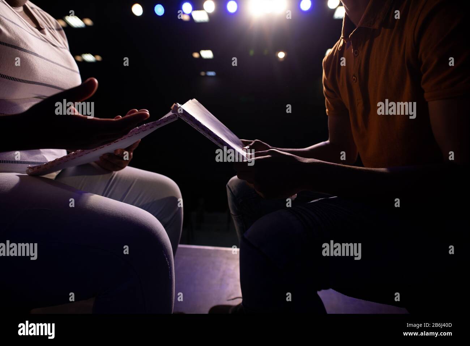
the blue jeans distance from lens = 64 centimeters
